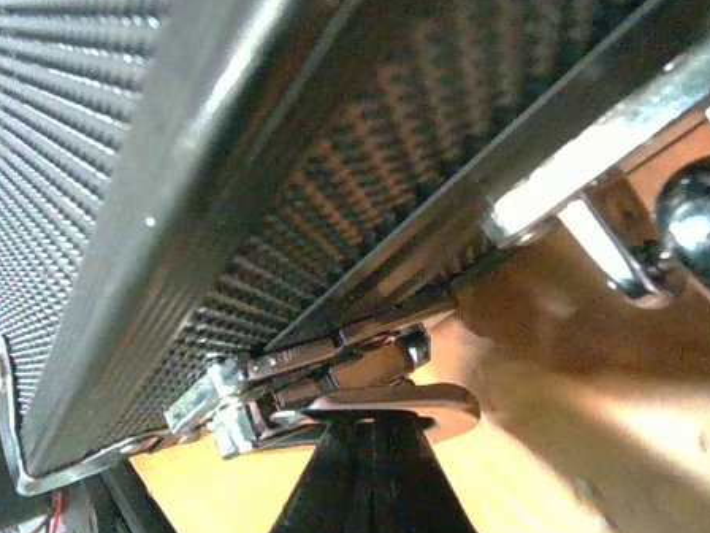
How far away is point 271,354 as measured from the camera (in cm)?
9.3

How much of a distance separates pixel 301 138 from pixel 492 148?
21mm

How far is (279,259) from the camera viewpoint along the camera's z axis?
0.068 m

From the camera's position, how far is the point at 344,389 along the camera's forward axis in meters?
0.093

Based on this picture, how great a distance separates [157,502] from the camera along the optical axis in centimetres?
27.3

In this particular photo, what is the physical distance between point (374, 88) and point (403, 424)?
0.171 ft

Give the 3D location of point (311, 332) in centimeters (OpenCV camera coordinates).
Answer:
(-0.7, 1.0, 9.5)

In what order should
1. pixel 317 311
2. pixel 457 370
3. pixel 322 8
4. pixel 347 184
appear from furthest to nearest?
pixel 457 370 → pixel 317 311 → pixel 347 184 → pixel 322 8

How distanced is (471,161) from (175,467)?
0.735ft

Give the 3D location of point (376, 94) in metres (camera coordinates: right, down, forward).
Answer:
(0.002, -0.013, 0.046)

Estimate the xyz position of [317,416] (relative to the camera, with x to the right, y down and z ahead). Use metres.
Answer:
(-0.005, 0.021, 0.091)

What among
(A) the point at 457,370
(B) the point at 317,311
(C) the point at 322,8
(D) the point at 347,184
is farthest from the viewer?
(A) the point at 457,370

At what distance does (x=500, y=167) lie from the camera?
0.200ft

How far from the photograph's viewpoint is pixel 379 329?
0.099m

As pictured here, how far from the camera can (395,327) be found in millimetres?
102

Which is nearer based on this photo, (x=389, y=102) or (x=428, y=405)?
(x=389, y=102)

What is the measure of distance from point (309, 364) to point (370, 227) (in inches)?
1.32

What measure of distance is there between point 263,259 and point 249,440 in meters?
0.035

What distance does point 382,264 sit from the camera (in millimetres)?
78

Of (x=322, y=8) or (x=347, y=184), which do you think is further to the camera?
(x=347, y=184)

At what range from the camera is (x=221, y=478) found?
0.214m

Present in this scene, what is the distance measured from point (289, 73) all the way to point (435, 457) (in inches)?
2.01

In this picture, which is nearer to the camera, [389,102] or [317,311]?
[389,102]
